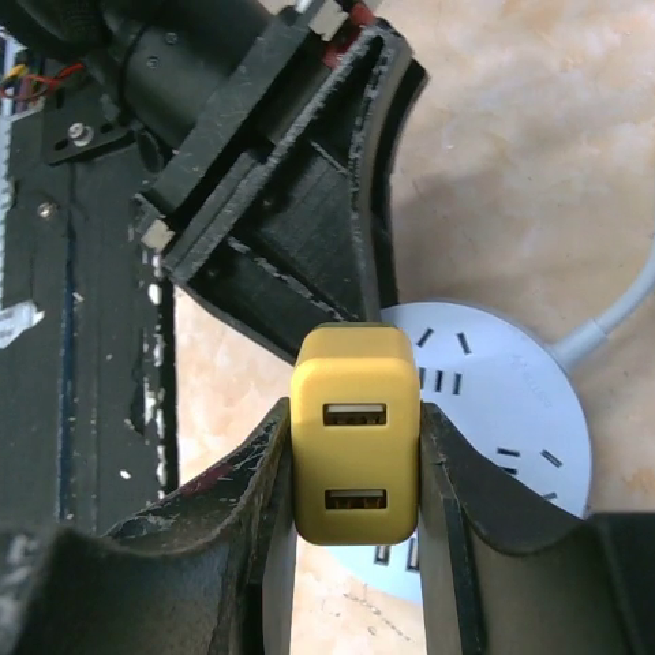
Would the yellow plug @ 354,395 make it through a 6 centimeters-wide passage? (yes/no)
yes
